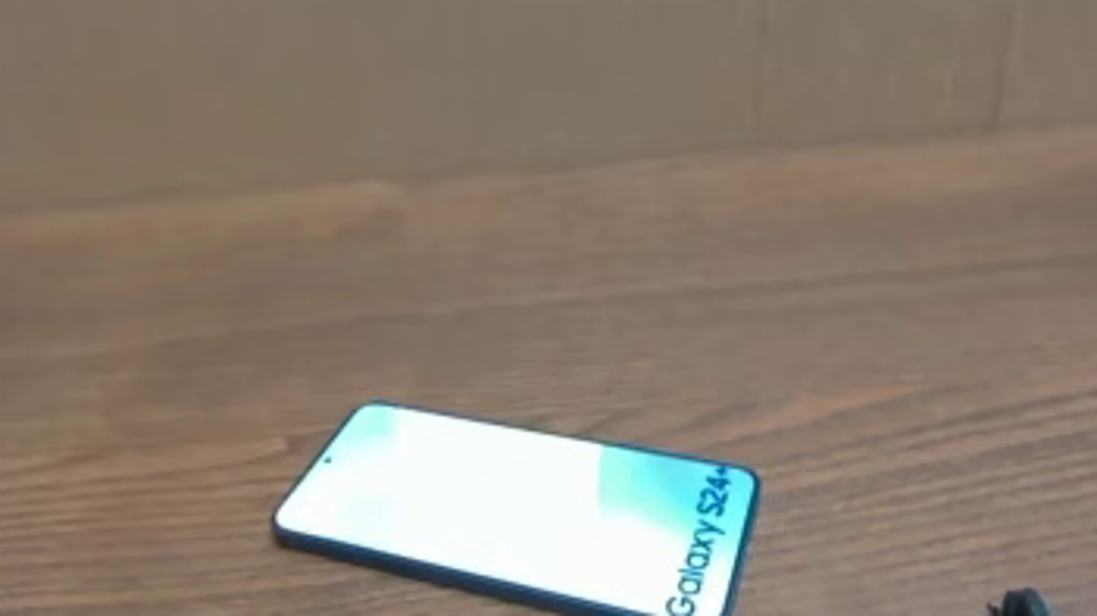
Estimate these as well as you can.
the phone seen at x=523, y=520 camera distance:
34 centimetres
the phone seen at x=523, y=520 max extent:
16 centimetres
